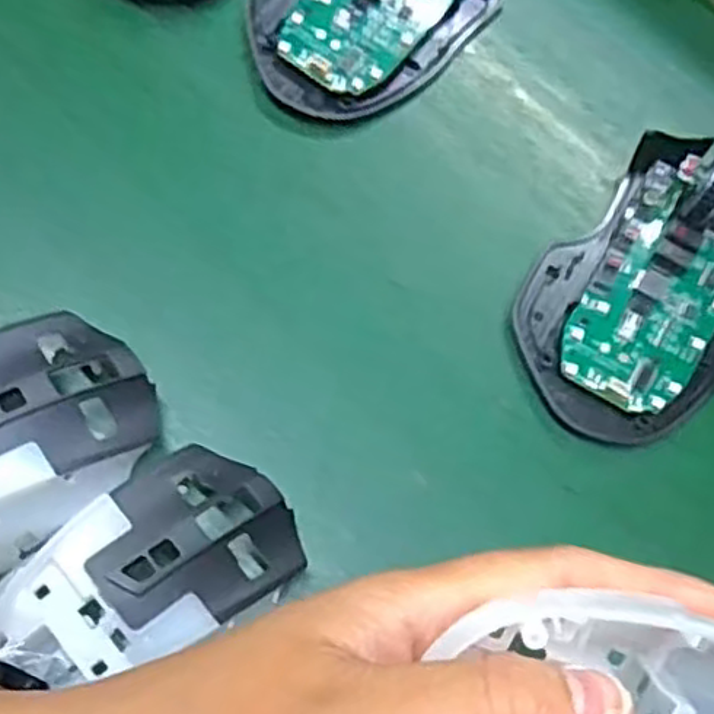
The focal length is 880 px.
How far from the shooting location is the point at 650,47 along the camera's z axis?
38.1cm

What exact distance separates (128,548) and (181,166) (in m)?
0.156

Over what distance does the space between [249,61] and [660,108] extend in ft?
0.512

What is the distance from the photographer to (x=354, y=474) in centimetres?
29.4

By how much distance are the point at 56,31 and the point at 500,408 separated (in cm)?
22.0

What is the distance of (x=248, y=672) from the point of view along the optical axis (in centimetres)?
15.5

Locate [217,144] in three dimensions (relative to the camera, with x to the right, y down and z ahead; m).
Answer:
(-0.053, -0.076, 0.343)

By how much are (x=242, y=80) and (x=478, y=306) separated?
125mm

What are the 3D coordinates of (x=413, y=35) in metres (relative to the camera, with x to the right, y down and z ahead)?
(0.019, -0.116, 0.362)

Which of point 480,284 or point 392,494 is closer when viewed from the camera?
point 392,494

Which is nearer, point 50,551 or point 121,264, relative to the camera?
point 50,551

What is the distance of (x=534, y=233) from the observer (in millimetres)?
335

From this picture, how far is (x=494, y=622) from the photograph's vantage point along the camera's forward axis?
0.164 meters

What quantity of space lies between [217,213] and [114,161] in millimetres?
44

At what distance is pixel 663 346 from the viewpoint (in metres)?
0.319

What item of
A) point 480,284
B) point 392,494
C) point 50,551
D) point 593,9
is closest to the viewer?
point 50,551

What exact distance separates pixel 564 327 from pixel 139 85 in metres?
0.182

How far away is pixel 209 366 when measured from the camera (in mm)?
306

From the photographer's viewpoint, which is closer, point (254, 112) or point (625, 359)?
point (625, 359)

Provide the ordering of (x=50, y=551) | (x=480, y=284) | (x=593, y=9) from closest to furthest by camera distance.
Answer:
(x=50, y=551) < (x=480, y=284) < (x=593, y=9)

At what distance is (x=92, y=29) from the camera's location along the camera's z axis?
354 millimetres

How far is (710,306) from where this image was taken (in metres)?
0.328

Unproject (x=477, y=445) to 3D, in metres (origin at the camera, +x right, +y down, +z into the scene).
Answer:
(0.040, 0.032, 0.304)
